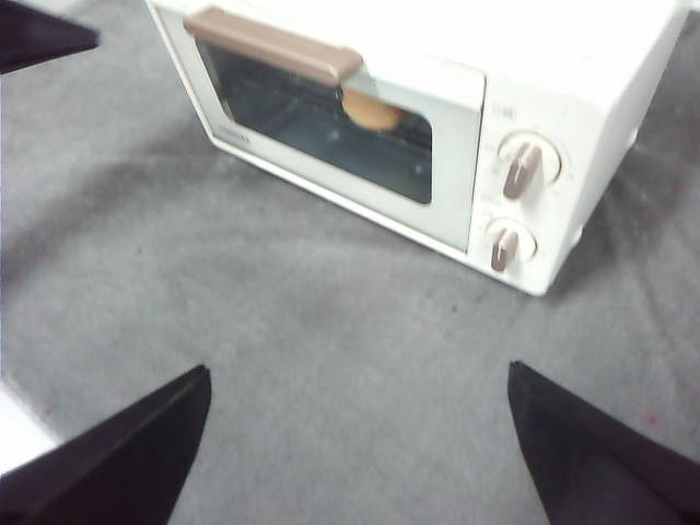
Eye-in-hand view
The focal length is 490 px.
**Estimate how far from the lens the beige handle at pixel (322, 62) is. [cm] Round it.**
30

